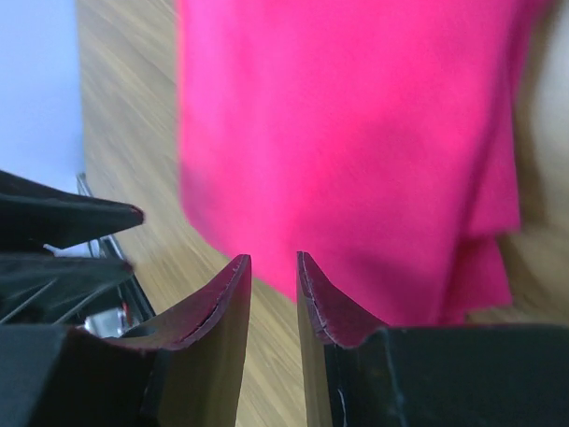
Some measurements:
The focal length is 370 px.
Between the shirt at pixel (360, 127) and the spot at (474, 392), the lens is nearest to the spot at (474, 392).
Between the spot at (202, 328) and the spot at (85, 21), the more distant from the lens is the spot at (85, 21).
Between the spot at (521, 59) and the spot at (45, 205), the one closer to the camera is the spot at (521, 59).
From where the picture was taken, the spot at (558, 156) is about 12.2 cm away.
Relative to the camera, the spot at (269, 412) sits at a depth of 31.4 cm.
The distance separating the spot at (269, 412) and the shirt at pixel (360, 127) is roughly 25.5 cm.
